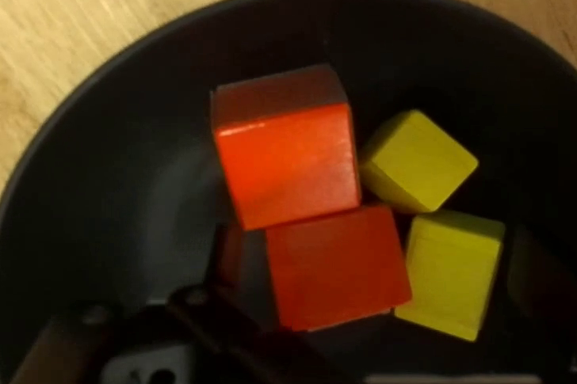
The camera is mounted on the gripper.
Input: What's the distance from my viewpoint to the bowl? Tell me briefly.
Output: Somewhere near 0.173 m.
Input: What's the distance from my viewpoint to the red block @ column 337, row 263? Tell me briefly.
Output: Somewhere near 0.173 m.
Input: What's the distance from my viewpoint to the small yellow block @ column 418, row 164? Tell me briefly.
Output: Somewhere near 0.177 m.
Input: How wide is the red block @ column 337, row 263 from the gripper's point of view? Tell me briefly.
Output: roughly 0.040 m
